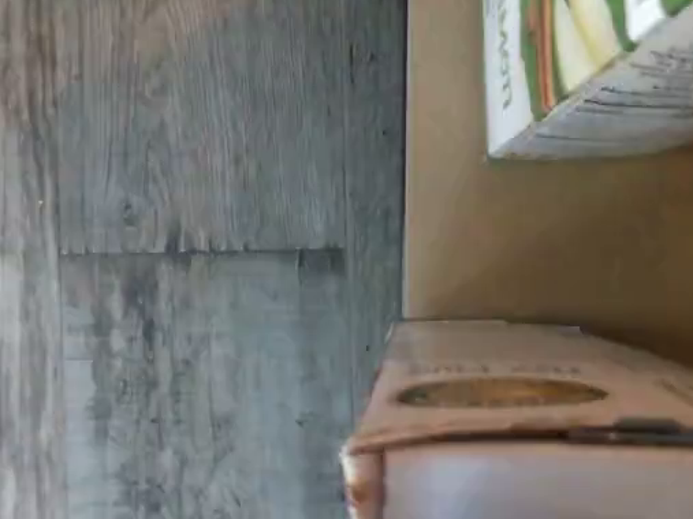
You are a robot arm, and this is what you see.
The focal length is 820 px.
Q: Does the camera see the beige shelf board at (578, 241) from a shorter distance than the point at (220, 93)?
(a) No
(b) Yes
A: b
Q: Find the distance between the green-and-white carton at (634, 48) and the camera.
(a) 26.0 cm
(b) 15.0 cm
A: b
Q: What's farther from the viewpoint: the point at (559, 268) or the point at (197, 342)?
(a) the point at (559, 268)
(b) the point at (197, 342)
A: b
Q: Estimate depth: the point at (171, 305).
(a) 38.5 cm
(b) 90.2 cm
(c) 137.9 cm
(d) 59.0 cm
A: a
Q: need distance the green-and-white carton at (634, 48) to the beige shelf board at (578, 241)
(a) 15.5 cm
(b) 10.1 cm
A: a
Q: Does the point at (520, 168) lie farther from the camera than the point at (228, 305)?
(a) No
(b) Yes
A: a
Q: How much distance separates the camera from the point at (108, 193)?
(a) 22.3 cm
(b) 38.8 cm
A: b
